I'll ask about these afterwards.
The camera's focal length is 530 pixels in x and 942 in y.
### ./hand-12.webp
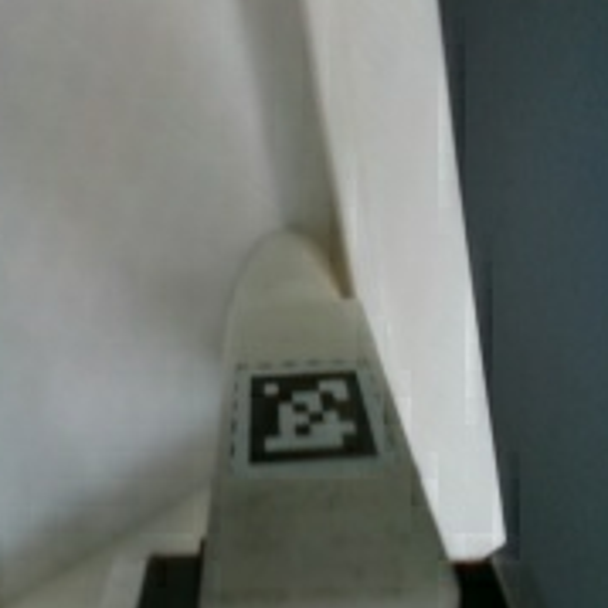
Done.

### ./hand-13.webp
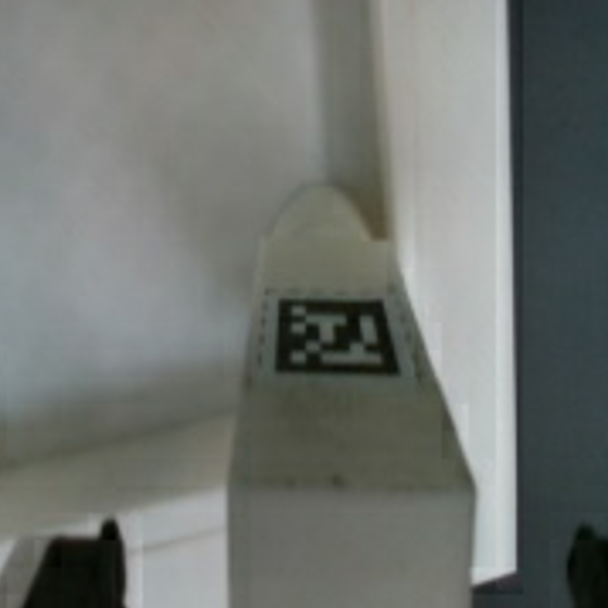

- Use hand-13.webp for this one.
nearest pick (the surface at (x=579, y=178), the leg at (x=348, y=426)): the leg at (x=348, y=426)
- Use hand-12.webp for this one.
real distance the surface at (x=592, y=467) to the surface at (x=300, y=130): 5 inches
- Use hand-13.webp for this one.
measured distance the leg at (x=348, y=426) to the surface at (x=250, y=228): 3 inches
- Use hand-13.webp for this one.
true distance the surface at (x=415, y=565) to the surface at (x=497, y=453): 3 inches
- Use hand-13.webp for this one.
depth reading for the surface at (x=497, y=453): 5 inches
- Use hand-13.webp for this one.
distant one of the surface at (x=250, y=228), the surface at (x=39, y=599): the surface at (x=250, y=228)
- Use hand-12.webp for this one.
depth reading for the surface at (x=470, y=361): 5 inches
